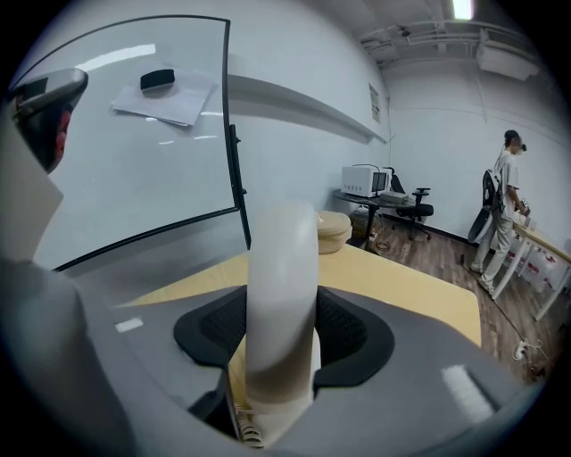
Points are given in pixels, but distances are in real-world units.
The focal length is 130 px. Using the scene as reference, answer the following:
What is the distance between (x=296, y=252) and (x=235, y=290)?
49mm

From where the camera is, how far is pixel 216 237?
77.8 centimetres

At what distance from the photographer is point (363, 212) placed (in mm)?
1621

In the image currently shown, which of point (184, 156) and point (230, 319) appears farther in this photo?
point (184, 156)

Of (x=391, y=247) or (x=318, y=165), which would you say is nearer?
(x=318, y=165)

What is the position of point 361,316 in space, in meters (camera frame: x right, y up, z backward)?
(0.036, -0.042, -0.051)

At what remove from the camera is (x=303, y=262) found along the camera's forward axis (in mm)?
87

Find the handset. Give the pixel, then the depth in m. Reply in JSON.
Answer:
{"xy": [282, 267], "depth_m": 0.083}

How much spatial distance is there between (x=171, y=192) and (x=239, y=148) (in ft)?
1.653

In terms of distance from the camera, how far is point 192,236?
0.690 metres

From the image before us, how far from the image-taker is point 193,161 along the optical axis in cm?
37.4

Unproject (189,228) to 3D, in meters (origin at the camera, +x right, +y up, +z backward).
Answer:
(-0.536, -0.014, -0.670)

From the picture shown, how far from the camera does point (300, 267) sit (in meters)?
0.085

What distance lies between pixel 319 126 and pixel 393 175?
1.651m

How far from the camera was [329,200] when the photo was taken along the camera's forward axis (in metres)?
1.345

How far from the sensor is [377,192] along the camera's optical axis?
0.989 metres

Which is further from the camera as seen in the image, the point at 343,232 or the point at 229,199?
the point at 229,199

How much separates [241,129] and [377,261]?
908mm
